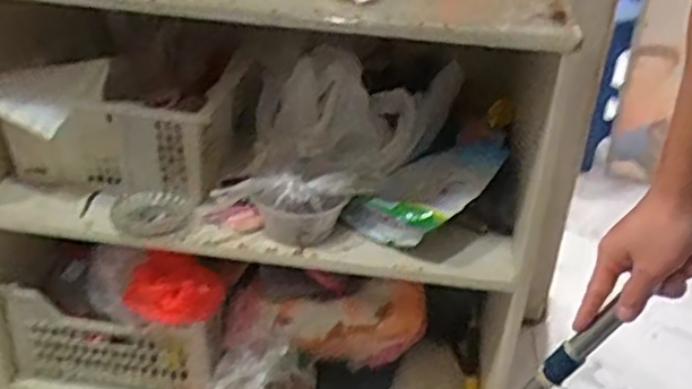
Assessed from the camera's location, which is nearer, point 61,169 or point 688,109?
point 688,109

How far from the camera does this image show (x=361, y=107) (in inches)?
44.52

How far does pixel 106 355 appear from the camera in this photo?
4.026 ft

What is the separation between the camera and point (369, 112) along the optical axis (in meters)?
1.146

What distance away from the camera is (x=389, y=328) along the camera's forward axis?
129.8 cm

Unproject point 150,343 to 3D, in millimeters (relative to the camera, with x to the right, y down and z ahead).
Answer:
(-323, 246, 1209)

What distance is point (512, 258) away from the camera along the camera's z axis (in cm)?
106.1

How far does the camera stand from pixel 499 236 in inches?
42.78

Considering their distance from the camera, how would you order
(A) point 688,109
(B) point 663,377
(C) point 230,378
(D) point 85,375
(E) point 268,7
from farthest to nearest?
(B) point 663,377 > (D) point 85,375 > (C) point 230,378 > (E) point 268,7 > (A) point 688,109

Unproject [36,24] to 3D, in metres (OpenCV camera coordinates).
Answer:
(-0.456, -0.251, 1.078)

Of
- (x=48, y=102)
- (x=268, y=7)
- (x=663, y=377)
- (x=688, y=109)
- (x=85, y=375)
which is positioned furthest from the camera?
(x=663, y=377)

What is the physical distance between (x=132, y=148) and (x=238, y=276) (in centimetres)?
30.1

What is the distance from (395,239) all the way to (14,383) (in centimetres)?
71.3

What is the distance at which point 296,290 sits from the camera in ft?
4.252

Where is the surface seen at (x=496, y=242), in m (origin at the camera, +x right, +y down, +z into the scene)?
(0.223, 0.071, 1.082)

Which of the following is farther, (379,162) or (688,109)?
(379,162)

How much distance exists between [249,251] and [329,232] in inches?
4.69

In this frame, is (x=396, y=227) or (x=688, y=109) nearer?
(x=688, y=109)

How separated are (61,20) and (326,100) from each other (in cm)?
42.7

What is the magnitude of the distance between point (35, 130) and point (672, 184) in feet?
2.652

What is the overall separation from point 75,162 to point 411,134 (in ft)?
1.710

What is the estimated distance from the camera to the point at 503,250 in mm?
1076

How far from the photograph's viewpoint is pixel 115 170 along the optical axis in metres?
1.114
